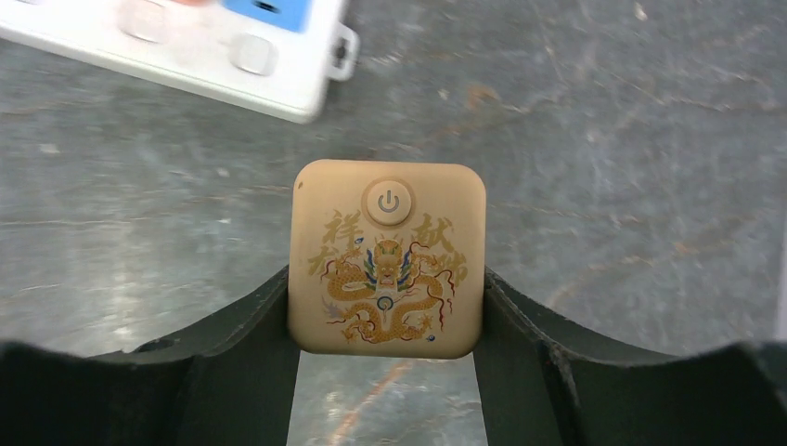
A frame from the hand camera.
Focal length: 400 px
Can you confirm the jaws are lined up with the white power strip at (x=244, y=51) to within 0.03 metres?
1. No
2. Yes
1
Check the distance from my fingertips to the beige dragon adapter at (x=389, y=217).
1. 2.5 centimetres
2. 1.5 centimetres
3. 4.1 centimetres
3
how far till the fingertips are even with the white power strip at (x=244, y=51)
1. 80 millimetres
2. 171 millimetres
1
